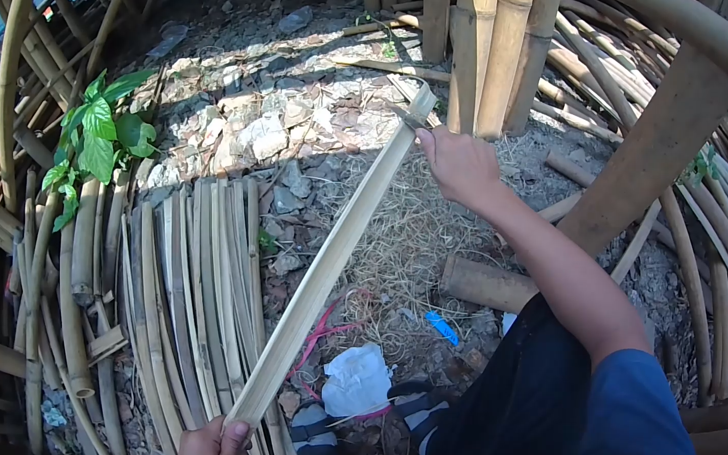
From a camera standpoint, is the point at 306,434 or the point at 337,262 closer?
the point at 337,262

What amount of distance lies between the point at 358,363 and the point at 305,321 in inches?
14.60

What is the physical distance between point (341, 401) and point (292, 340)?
0.376 m

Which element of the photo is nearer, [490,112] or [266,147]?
[490,112]

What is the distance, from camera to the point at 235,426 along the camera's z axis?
0.785 ft

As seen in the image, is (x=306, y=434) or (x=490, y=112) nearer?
(x=306, y=434)

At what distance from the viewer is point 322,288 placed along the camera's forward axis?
32.4 cm

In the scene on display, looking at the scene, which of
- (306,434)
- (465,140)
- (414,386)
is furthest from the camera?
(414,386)

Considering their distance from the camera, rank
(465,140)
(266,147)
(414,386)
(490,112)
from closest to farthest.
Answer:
1. (465,140)
2. (414,386)
3. (490,112)
4. (266,147)

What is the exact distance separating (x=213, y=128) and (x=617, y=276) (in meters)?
1.309

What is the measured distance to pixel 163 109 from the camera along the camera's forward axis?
43.19 inches

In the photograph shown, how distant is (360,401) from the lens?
58.5 centimetres

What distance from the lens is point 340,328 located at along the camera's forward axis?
2.212 feet

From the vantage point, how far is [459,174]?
0.373 meters

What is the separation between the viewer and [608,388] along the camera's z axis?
181 millimetres

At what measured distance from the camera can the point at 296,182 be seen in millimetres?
857

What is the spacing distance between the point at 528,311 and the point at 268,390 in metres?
0.344

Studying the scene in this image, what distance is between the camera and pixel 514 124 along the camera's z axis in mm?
849

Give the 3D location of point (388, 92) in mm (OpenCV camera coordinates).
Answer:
(82, -479, 1039)

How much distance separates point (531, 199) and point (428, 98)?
19.13 inches

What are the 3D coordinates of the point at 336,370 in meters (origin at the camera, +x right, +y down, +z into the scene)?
(-0.060, 0.293, 0.600)

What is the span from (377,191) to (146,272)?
2.177 feet

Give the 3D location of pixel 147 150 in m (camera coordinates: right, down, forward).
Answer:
(-0.726, -0.257, 0.847)
